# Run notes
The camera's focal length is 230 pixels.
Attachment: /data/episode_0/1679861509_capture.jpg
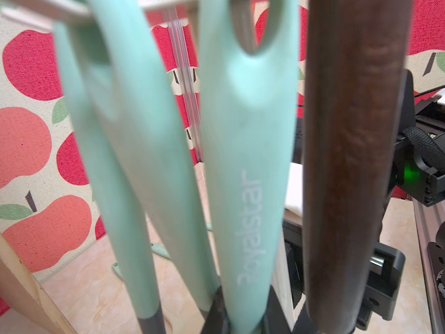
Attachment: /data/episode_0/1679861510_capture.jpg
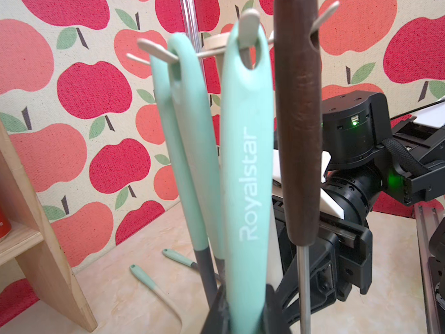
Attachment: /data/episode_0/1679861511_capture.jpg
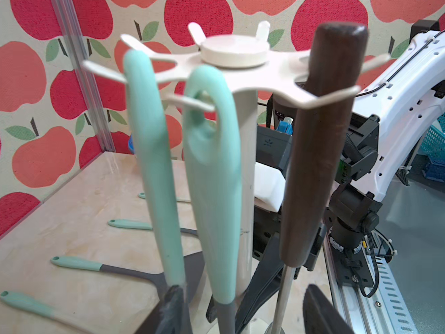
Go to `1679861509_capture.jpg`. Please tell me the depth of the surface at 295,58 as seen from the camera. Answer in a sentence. The camera is 4.8 cm from the surface at 295,58.
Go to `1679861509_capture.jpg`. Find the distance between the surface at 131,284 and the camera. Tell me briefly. Looks like 9.0 cm.
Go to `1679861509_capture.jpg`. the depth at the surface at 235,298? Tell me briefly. Around 7.1 cm.
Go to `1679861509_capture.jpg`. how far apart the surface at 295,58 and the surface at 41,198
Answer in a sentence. It's about 65.3 cm.
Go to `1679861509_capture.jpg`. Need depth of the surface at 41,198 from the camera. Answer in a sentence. It's 54.6 cm away.
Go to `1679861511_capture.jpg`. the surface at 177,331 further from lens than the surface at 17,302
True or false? false
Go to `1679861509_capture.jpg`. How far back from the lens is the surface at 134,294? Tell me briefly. About 9.1 cm from the camera.
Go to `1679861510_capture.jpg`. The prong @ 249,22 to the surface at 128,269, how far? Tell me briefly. Somewhere around 63.1 cm.
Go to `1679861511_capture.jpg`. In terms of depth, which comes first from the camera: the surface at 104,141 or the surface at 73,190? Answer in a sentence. The surface at 73,190 is nearer.
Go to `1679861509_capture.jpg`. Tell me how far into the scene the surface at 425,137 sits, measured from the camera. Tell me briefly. Roughly 16.4 cm.
